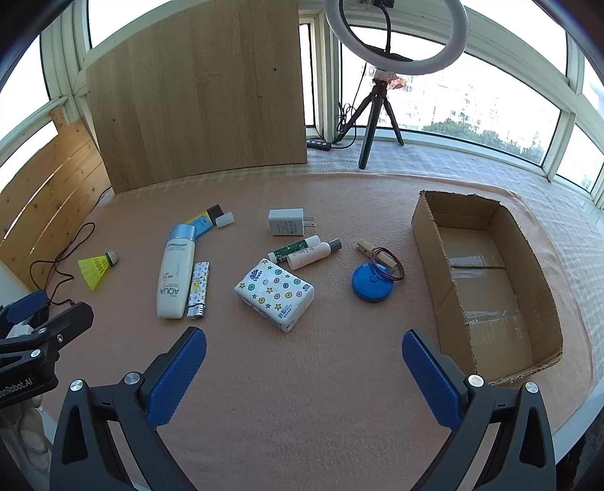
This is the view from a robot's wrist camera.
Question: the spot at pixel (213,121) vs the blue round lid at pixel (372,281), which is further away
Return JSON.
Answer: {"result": "spot at pixel (213,121)"}

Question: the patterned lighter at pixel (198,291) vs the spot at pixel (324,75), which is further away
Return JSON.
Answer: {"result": "spot at pixel (324,75)"}

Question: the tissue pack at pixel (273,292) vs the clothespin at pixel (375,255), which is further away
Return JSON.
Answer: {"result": "clothespin"}

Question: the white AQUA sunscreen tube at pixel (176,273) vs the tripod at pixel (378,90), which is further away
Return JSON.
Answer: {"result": "tripod"}

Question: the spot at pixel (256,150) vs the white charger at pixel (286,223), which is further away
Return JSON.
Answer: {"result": "spot at pixel (256,150)"}

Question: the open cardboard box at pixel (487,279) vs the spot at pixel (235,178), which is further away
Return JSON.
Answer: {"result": "spot at pixel (235,178)"}

